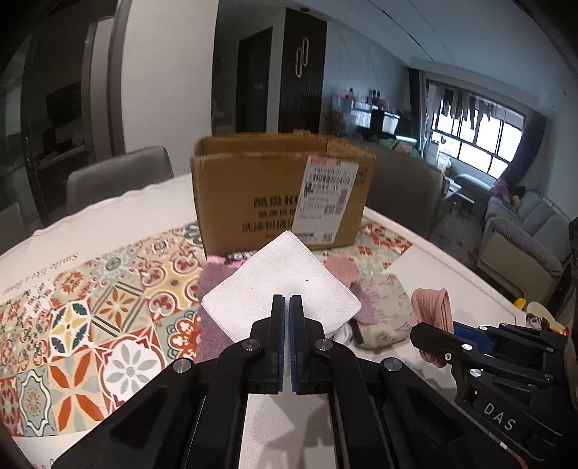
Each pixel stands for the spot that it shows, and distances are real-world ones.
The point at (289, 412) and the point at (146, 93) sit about 150.9cm from each other.
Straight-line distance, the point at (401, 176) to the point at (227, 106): 365.8cm.
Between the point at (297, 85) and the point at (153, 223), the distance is 263.6cm.
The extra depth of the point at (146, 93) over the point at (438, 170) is 46.3cm.
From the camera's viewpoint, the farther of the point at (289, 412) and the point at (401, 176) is the point at (401, 176).
